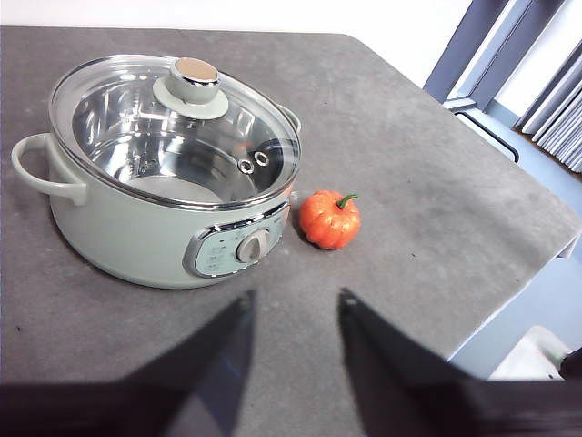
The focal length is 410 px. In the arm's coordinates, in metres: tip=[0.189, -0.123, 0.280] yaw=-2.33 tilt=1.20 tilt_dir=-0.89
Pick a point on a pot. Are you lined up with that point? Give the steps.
Pot: pixel (137, 228)
Spot straight below the gripper: below the picture
Error right in the picture: about -0.087 m
Error up in the picture: about 0.176 m
Picture right, in the arm's axes = (cos(yaw), sin(yaw)) = (cos(-2.33), sin(-2.33)) = (-0.688, -0.725)
Picture up, in the arm's axes = (-sin(yaw), cos(yaw)) = (0.725, -0.688)
Move = error right * picture right + error up * picture up = -0.087 * (-0.688, -0.725) + 0.176 * (0.725, -0.688) = (0.187, -0.058) m
Target = tip + move = (0.189, -0.123) + (0.187, -0.058) = (0.376, -0.181) m
Length of the move = sqrt(0.187^2 + (-0.058)^2) = 0.196 m
Lined up (within 0.02 m)? 0.196 >= 0.02, so no
